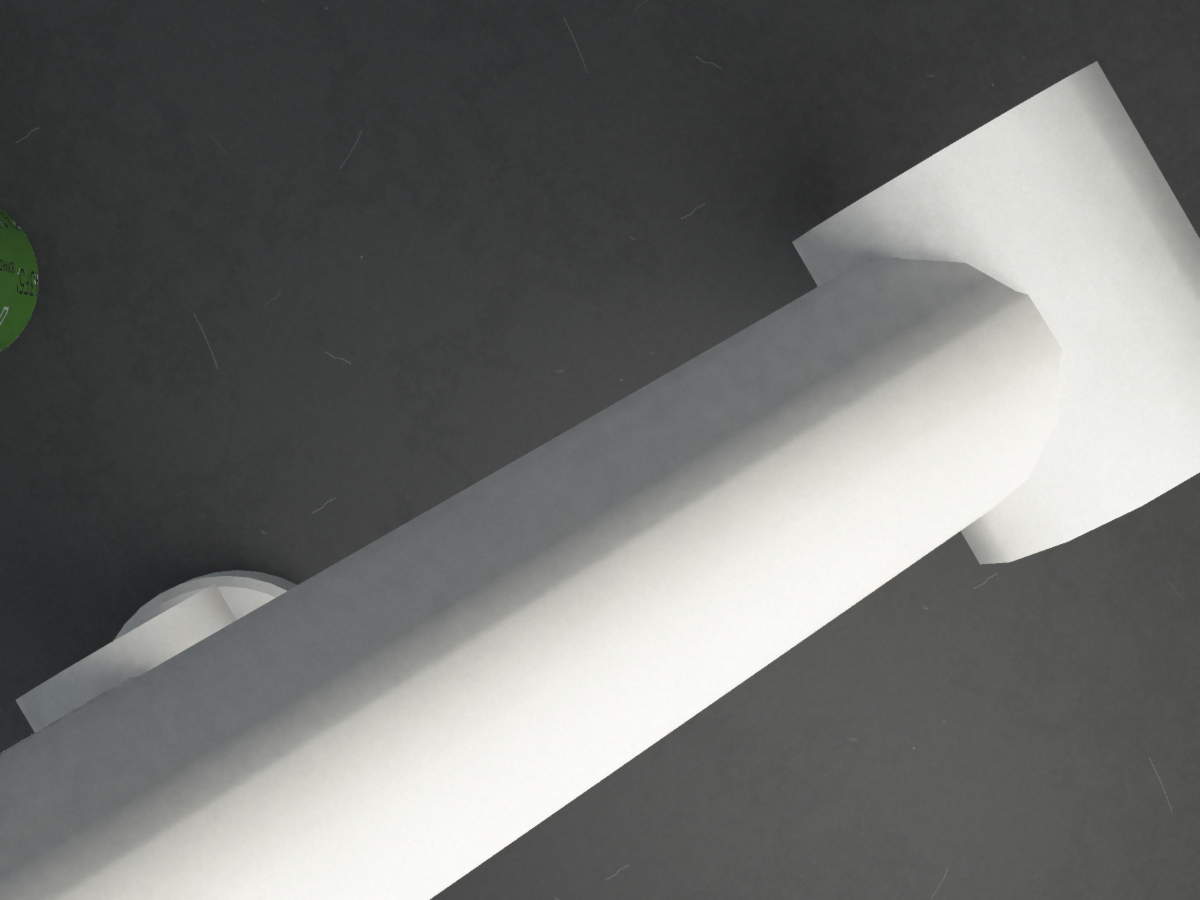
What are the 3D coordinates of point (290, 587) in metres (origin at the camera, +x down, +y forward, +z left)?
(0.058, 0.841, 0.131)

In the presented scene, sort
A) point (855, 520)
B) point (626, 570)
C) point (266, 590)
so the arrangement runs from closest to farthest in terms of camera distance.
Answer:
point (626, 570) → point (855, 520) → point (266, 590)

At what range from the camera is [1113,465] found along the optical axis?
1.448 feet

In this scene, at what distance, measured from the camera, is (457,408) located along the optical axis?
2.816 ft

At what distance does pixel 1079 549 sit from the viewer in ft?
2.821

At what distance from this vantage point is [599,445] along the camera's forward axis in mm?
400

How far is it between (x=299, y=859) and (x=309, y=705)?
0.027 metres

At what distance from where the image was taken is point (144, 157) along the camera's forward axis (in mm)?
855

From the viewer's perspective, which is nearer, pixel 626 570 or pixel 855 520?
pixel 626 570

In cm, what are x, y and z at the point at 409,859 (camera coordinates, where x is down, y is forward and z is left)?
(7.3, 35.5, 3.4)

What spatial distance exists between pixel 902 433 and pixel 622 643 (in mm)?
81

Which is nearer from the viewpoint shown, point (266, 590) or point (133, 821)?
point (133, 821)

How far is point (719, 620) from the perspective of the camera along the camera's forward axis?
39.1cm

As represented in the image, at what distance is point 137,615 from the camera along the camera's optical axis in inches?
32.59

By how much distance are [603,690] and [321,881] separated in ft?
0.213

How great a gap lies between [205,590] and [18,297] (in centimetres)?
18.1

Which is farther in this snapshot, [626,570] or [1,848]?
[626,570]

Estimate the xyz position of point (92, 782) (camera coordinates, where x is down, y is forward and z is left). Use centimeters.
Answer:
(5.6, 33.4, 8.5)

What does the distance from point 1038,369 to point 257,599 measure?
462 millimetres

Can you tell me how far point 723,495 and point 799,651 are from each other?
47.8 centimetres

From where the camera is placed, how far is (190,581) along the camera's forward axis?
2.720ft

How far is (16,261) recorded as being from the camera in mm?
822

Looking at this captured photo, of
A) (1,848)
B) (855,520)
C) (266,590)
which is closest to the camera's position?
(1,848)
